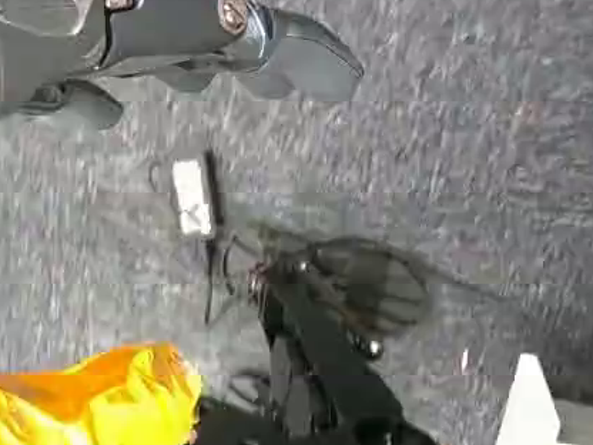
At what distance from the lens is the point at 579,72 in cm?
64.2

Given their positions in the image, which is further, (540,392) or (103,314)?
(103,314)

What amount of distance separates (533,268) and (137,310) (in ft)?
1.596

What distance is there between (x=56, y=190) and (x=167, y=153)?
17.9 centimetres

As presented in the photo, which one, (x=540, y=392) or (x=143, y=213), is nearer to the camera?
(x=540, y=392)

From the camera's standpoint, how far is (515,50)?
0.650 m

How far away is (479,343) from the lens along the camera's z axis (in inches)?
28.20

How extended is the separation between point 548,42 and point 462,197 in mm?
170

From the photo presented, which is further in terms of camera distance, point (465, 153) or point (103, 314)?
point (103, 314)

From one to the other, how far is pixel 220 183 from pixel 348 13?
0.241 m

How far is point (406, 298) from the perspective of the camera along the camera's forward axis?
0.720 meters

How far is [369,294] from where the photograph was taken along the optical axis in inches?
28.56

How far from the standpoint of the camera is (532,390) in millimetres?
653

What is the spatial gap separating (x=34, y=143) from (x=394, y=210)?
1.588 feet

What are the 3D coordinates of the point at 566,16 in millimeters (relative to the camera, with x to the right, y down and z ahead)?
(254, -197, 634)

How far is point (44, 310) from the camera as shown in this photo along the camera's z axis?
2.799 ft

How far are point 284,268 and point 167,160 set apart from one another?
208 millimetres

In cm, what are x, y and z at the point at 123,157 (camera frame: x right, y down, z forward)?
(-22.6, -8.5, 77.4)

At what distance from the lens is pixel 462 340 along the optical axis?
0.720 m

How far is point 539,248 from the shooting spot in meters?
0.682

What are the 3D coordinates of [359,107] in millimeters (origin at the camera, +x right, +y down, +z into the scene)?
(66, -126, 695)
